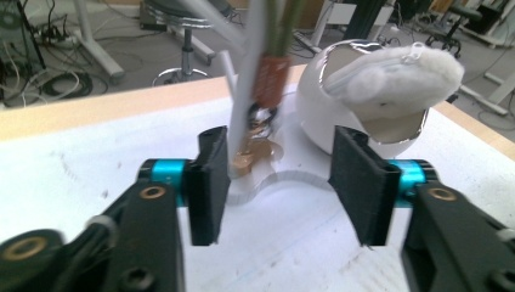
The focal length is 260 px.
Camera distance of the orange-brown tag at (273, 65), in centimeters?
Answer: The orange-brown tag at (273, 65) sits about 16.5 centimeters away.
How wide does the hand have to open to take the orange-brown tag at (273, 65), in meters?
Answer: Approximately 0.018 meters.
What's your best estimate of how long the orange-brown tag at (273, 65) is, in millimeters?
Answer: 34 millimeters or so.
